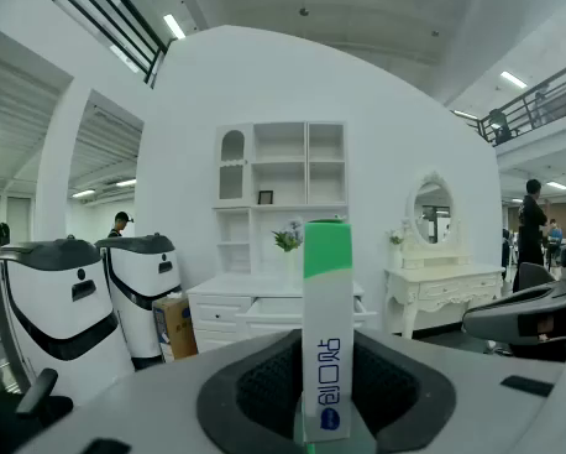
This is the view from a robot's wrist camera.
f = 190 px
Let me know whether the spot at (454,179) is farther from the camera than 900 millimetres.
yes
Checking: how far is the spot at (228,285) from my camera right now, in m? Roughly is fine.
roughly 1.14 metres
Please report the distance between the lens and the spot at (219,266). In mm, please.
roughly 1411 millimetres
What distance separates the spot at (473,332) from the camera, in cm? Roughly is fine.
roughly 11 centimetres
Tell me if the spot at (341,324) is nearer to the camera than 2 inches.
no
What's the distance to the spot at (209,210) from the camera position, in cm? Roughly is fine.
roughly 164 centimetres
